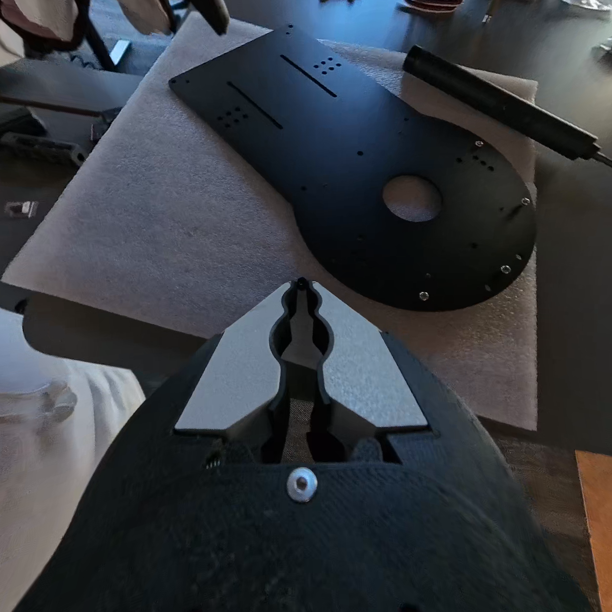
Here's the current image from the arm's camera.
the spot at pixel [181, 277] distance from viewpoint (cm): 15.6
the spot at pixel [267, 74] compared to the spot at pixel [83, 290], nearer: spot at pixel [83, 290]
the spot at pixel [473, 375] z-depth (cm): 14.4
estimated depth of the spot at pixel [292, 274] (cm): 15.9
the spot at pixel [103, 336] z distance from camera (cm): 14.7
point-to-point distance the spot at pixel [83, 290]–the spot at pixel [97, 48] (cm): 241.9
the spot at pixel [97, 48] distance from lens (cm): 157.9
